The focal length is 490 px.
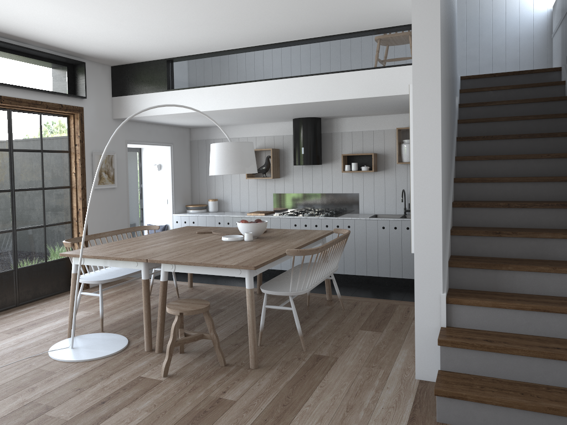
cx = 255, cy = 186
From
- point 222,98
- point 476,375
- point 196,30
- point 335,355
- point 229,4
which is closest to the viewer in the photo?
point 476,375

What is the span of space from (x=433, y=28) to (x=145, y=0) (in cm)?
230

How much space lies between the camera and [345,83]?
5185mm

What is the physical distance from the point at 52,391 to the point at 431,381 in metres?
2.51

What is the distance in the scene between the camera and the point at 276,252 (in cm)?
399

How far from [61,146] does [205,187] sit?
275 centimetres

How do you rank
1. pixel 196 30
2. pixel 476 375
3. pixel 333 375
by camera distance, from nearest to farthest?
pixel 476 375 → pixel 333 375 → pixel 196 30

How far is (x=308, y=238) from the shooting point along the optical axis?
4.77 meters

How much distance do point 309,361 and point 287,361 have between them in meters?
0.17

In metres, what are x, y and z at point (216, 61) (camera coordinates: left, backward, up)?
(0.47, -5.90, 1.50)

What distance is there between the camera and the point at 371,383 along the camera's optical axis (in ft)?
10.6

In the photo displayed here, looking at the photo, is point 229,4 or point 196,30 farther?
point 196,30

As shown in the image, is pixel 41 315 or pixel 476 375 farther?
pixel 41 315

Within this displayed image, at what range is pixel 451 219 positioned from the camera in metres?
3.82

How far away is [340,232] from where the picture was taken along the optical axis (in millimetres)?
4946

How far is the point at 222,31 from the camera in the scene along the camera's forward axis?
4975mm

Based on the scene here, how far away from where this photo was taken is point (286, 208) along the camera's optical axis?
24.8ft

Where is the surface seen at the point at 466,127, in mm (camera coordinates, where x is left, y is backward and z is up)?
(-2101, -4870, 585)

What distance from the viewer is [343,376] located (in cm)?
336

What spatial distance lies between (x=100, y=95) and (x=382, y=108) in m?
3.58

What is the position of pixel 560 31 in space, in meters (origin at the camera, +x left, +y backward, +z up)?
(-3.38, -5.44, 1.72)

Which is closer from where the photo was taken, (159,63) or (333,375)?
(333,375)

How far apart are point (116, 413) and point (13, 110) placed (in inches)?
145
